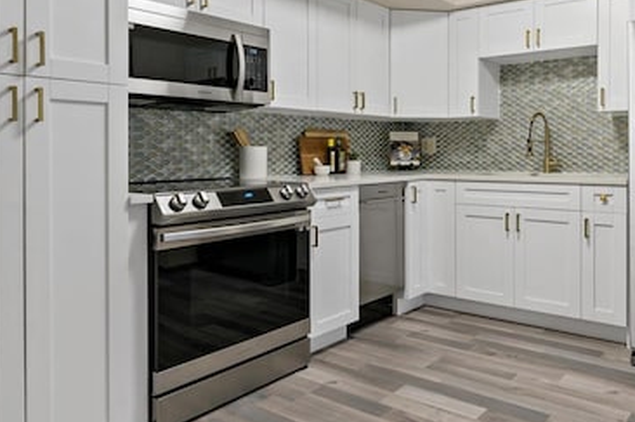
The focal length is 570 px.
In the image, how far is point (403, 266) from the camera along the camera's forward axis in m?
3.83

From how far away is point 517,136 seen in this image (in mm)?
4066

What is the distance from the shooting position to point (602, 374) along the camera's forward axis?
2753 millimetres

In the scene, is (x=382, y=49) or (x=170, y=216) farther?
(x=382, y=49)

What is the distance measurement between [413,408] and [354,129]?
7.55ft

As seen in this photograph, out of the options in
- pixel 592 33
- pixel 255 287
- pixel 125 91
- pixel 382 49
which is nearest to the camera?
pixel 125 91

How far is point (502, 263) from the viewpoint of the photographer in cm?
358

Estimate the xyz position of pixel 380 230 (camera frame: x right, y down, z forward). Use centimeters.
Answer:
(42, 12, 366)

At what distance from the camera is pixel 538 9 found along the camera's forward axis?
357cm

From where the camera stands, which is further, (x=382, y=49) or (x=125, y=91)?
(x=382, y=49)

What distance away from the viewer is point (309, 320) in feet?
10.1

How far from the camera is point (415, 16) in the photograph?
409 cm

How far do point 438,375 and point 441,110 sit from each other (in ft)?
6.61

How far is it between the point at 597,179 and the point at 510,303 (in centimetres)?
97

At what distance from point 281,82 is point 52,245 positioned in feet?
5.41

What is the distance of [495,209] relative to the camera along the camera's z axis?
3585 mm

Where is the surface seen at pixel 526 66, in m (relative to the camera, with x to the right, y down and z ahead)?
(1.57, -1.08, 4.00)

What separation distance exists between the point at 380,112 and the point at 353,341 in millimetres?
1611

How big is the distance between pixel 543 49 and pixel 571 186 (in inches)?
39.8

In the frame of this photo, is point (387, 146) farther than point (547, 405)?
Yes

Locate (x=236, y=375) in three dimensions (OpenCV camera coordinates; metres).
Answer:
(-0.34, 0.73, 2.71)

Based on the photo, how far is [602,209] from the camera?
309 centimetres

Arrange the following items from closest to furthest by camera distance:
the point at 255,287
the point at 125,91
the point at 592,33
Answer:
1. the point at 125,91
2. the point at 255,287
3. the point at 592,33
